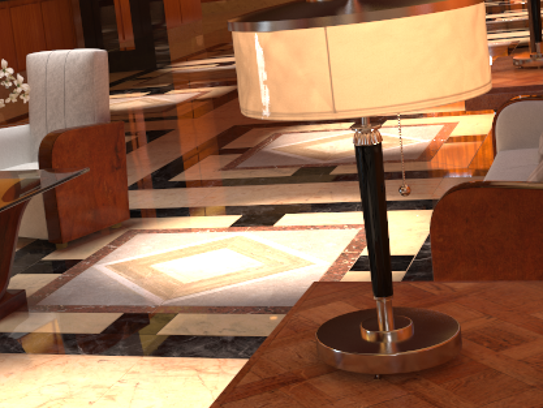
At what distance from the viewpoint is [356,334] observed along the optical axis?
222 cm

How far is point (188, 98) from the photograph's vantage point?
1132 cm

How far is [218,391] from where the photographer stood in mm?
3784

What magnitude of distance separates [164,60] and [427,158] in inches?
324

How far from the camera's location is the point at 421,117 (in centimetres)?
865

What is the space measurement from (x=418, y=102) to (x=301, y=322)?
718mm

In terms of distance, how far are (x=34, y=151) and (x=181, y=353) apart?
2.52m

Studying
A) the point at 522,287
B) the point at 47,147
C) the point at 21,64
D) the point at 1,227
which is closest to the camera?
the point at 522,287

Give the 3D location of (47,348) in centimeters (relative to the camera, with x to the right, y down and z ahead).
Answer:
(-85, 55, 435)

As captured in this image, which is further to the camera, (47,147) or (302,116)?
(47,147)

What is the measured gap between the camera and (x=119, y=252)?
566cm

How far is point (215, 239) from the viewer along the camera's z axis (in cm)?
573

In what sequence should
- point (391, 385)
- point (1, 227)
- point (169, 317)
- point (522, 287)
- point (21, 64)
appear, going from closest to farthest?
1. point (391, 385)
2. point (522, 287)
3. point (169, 317)
4. point (1, 227)
5. point (21, 64)

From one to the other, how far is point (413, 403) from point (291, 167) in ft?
17.5

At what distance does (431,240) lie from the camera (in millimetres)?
3716

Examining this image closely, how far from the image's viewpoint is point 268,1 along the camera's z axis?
26.0 m

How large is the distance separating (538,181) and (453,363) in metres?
1.60

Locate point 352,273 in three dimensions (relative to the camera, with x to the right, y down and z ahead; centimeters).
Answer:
(33, 28, 495)

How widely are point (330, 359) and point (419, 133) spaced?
596cm

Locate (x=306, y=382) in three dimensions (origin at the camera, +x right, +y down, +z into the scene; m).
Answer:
(0.06, 0.32, 2.16)

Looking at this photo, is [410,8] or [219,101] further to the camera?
[219,101]

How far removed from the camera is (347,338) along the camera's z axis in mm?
2207

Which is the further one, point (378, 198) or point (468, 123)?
point (468, 123)
